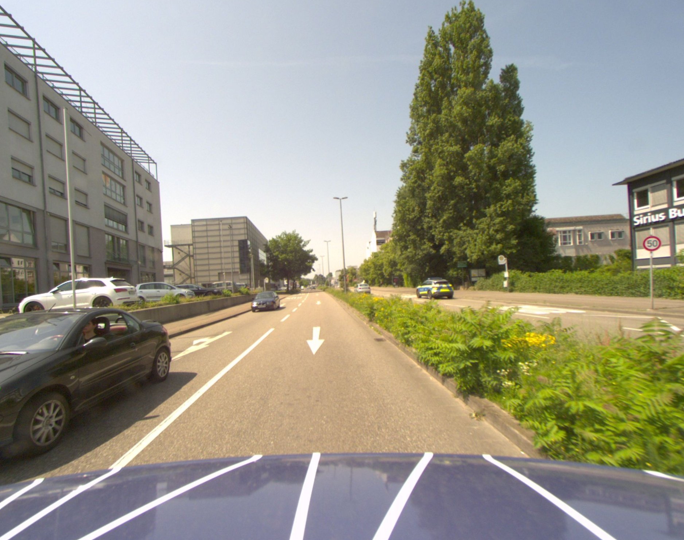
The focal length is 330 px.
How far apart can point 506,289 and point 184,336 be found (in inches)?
1061

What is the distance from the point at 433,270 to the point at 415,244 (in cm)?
435

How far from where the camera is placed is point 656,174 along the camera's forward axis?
31054 millimetres

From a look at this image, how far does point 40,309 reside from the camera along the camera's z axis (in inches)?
513

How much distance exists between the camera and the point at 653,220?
102ft

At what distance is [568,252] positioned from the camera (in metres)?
61.1

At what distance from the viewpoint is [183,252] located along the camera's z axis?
6673 cm

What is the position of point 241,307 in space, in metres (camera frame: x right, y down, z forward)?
(-8.67, 3.23, 27.61)

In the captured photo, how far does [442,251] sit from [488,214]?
223 inches

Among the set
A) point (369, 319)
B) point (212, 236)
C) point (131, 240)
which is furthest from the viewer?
point (212, 236)

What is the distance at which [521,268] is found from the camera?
35.3m

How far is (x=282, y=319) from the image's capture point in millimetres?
16656

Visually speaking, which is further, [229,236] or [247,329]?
[229,236]

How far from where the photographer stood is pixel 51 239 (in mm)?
22263

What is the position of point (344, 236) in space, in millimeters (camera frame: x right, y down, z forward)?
(-1, -3296, 34047)

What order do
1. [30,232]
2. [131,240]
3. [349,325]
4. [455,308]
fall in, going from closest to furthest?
[349,325], [455,308], [30,232], [131,240]

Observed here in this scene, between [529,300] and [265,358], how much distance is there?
19071mm

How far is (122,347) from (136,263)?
37.6 m

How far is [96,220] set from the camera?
92.3 ft

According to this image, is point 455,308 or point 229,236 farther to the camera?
point 229,236

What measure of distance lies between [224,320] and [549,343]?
50.4ft

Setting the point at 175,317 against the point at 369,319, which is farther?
the point at 175,317

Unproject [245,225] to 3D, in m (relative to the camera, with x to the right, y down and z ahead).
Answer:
(-19.13, -8.67, 64.14)
